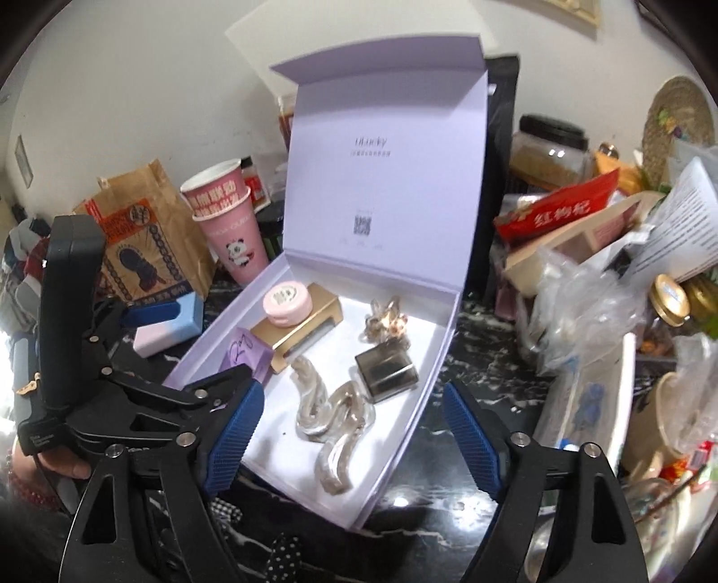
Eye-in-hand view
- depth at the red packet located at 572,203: 186 millimeters
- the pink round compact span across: 48 millimeters
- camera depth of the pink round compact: 263 millimeters
